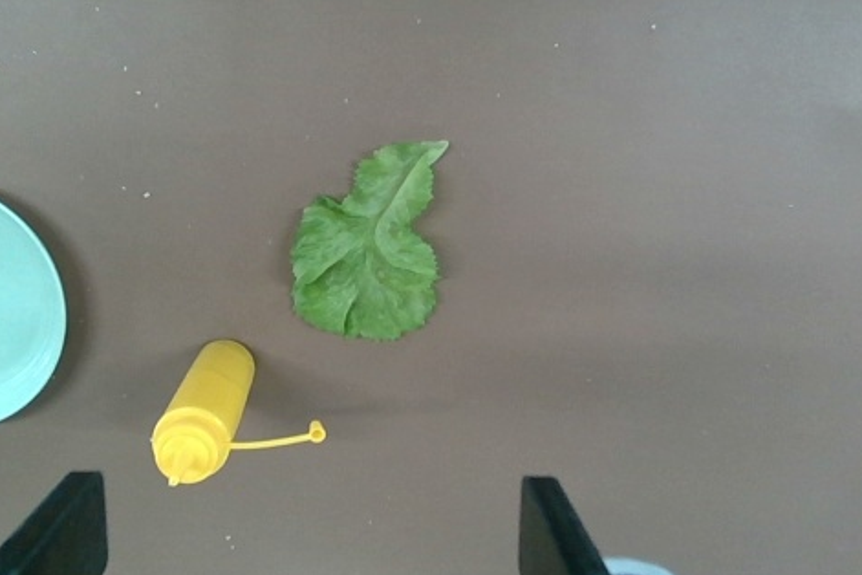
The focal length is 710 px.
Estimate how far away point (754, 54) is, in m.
0.524
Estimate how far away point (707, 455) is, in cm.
58.3
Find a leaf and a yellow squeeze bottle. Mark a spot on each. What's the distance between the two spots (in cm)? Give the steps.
Leaf: pixel (365, 268), depth ≈ 54.6 cm
Yellow squeeze bottle: pixel (193, 434), depth ≈ 42.1 cm
Offset in the image plane ≈ 13.9 cm
Depth offset = 54.6 − 42.1 = 12.5 cm
Total distance = √(offset in the image plane² + depth offset²) = √(13.9² + 12.5²) = 18.7 cm
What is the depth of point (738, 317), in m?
0.561
